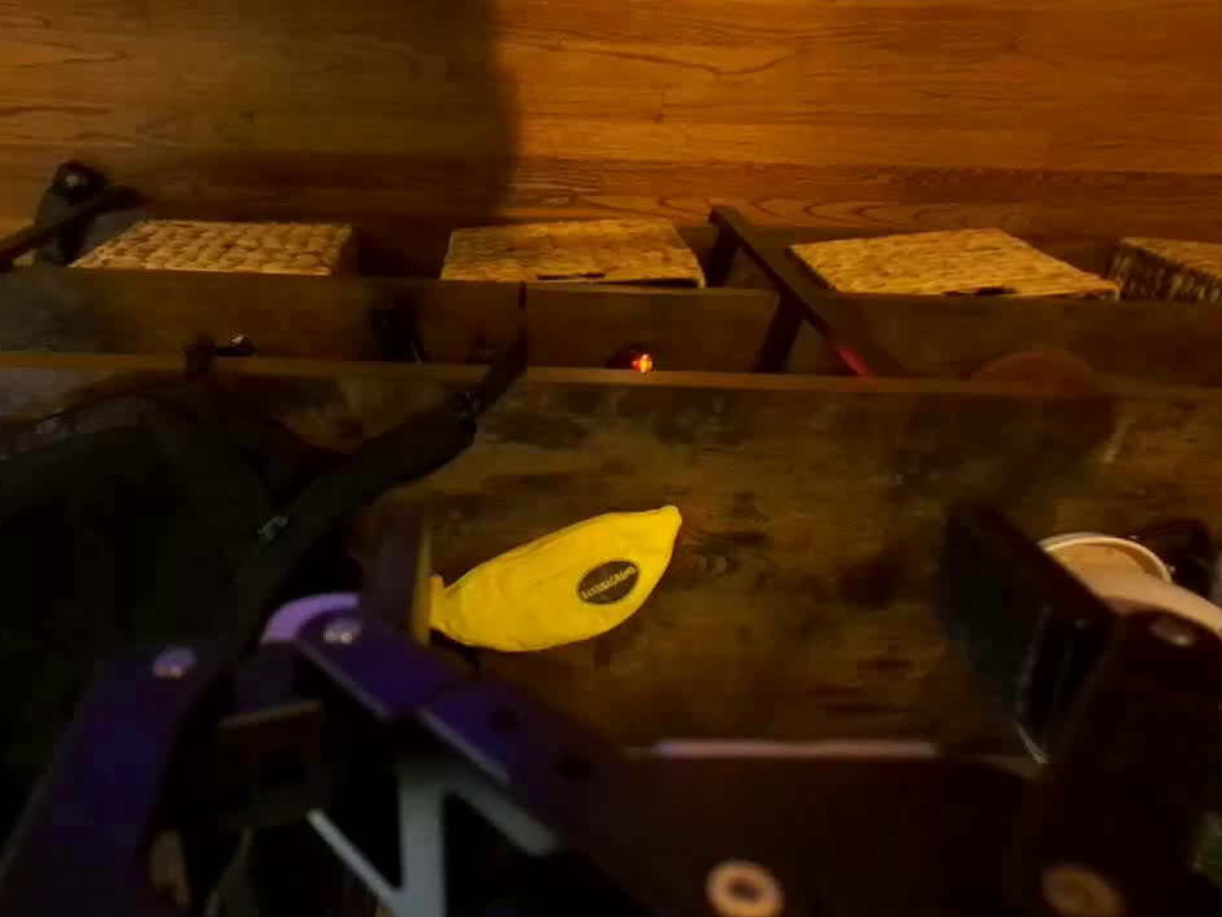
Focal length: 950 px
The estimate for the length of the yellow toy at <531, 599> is 20 cm.
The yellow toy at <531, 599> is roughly 9 cm across.
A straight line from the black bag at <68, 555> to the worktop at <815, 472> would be 55 cm long.
